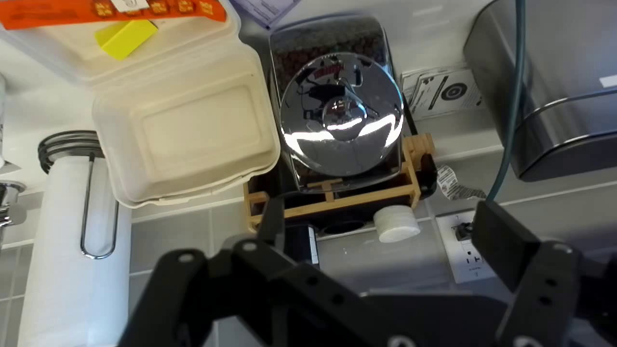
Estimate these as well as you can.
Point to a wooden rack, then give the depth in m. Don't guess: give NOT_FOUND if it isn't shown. (337, 205), 0.51 m
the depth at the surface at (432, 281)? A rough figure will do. 0.58 m
